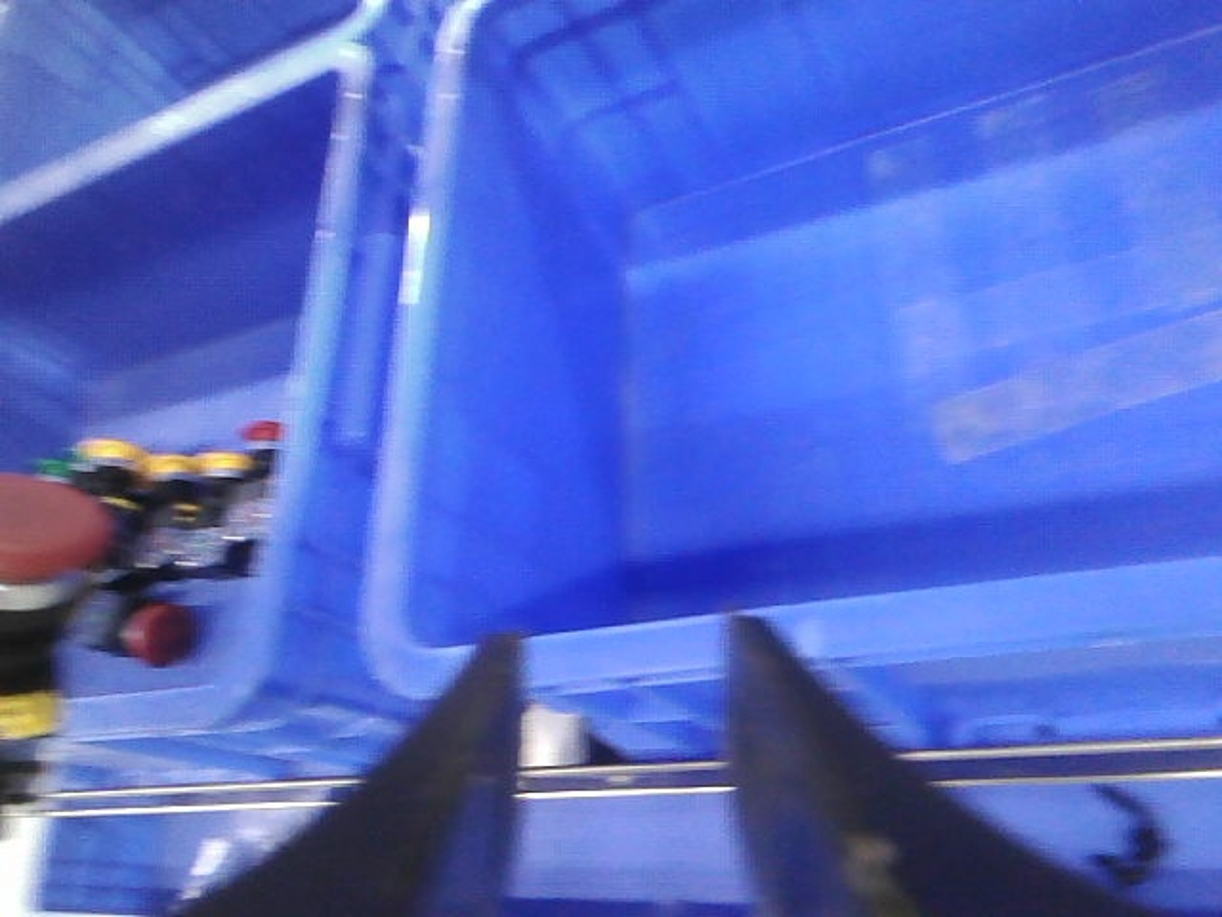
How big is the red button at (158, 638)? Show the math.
Real span ≈ 3.5 cm
Endpoints: (158, 602), (158, 665)
Apparent span = 665 - 602 = 63 px
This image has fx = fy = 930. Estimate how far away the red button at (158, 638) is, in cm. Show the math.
Depth = focal length × real span / apparent span = 930 × 3.5 / 63 = 51.7 cm
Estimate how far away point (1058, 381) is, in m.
0.388
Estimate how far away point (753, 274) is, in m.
0.486
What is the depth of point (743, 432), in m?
0.448
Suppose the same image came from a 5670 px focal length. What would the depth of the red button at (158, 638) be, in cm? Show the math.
Depth = focal length × real span / apparent span = 5670 × 3.5 / 63 = 315.0 cm
